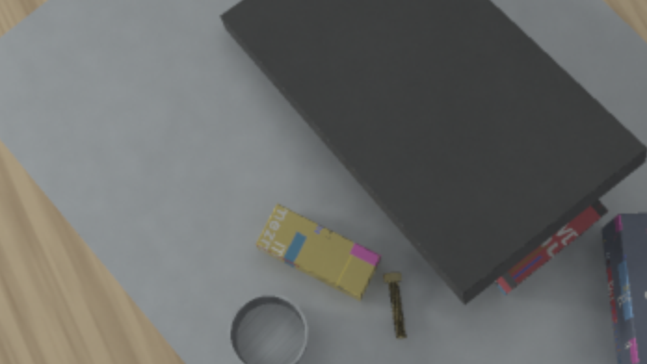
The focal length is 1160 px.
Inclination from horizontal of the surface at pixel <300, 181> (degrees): 0 degrees
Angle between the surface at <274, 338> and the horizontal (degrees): 0 degrees
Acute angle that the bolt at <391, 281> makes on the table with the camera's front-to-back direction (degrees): 3 degrees
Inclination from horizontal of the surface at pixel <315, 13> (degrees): 15 degrees
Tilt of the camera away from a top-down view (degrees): 13 degrees
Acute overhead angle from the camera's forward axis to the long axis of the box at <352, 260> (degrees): 59 degrees
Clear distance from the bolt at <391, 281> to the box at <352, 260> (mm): 5 mm
